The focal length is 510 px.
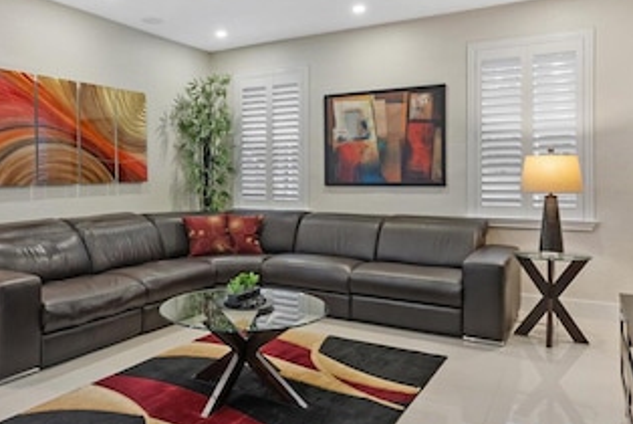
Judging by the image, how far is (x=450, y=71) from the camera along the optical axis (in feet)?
17.1

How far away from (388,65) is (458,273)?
7.84 feet

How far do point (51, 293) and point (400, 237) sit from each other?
3075 millimetres

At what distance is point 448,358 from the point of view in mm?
3772

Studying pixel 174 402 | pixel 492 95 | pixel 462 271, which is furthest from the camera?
pixel 492 95

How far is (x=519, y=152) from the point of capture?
16.3ft

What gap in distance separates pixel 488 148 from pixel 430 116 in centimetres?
64

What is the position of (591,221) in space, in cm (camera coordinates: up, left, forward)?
(-5, -233, 479)

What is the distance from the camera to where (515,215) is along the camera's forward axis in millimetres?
5052

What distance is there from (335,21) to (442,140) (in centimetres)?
164

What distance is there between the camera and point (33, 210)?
433 centimetres

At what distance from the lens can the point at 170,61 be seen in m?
5.78

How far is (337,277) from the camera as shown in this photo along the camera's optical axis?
4.58 metres

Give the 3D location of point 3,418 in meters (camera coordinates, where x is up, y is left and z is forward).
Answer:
(-1.08, 1.65, 2.60)

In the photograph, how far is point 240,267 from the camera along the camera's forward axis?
4.94m

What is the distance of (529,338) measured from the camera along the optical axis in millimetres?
4305

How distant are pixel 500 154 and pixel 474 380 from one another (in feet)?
7.89

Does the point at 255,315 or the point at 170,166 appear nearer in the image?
the point at 255,315

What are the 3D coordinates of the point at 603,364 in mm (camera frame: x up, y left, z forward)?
(-986, -1861, 3751)

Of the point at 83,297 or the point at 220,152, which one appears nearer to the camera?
the point at 83,297

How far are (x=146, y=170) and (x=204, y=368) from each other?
283 cm

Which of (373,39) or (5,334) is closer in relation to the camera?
(5,334)

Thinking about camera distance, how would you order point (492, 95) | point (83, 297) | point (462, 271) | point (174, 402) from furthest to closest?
1. point (492, 95)
2. point (462, 271)
3. point (83, 297)
4. point (174, 402)
